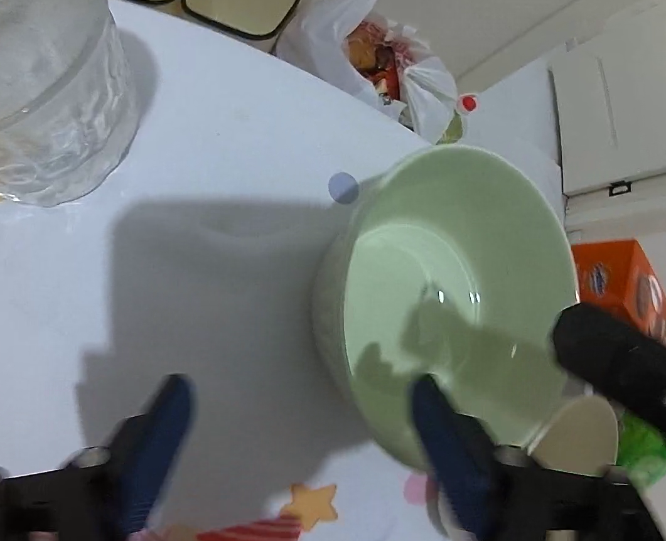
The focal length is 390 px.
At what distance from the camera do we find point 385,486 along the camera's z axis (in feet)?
0.524

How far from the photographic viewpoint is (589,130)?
3.815 feet

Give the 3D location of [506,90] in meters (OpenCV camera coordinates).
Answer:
(0.683, -0.693, 1.270)

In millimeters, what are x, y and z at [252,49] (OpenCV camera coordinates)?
(-35, -102, 154)

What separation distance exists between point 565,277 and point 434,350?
6.5cm

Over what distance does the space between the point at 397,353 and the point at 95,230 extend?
13.2 centimetres

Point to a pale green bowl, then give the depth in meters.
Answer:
(451, 303), 0.166 meters

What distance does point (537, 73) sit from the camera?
137.9 cm

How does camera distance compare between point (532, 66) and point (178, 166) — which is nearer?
point (178, 166)

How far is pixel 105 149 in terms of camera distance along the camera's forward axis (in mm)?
118

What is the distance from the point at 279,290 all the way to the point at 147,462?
87 mm

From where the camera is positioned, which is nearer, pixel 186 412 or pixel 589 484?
pixel 589 484

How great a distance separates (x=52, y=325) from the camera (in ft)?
0.383

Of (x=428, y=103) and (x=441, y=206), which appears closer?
(x=441, y=206)

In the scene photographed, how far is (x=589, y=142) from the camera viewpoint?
1166 mm

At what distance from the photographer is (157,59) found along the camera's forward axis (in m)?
0.139

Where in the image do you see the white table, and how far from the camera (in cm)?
(200, 190), 14.2 cm

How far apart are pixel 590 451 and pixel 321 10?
0.719 m

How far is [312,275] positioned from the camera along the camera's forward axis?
0.510 feet
